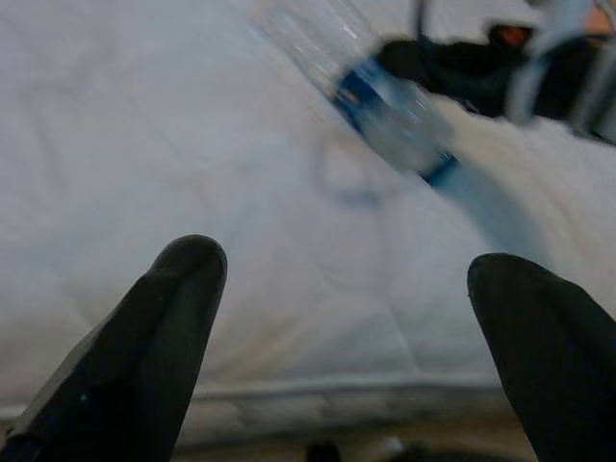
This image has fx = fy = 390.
**The spot at <71, 323> is it farther from camera than the spot at <168, 443>? Return JSON.**
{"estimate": true}

**If you measured straight from the spot at <168, 443> to the spot at <71, 323> with a ruler, what would you get? I need it in cm. Return JSON.**
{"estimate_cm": 13.5}

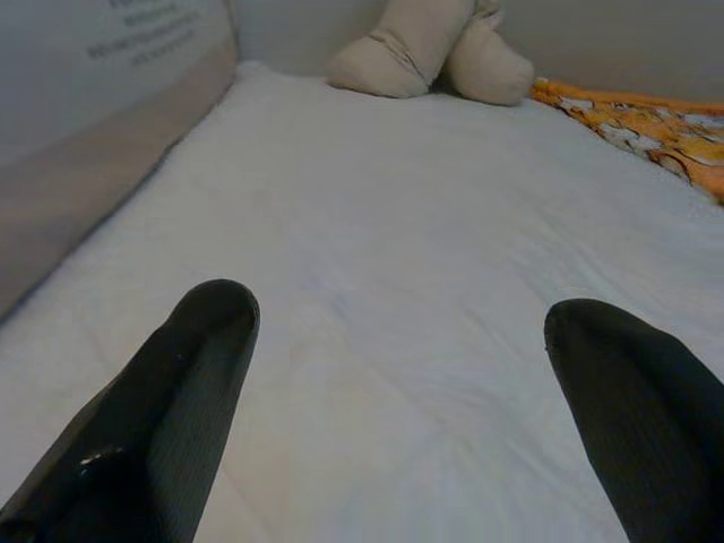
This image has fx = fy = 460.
**The spot at <54, 205> is it farther from camera than the spot at <411, 513>? Return JSON.**
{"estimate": true}

**If you measured straight from the spot at <379, 431> to the spot at <111, 175> with a ruler, what would you get? I need it in cm. Return JSON.**
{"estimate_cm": 37.4}

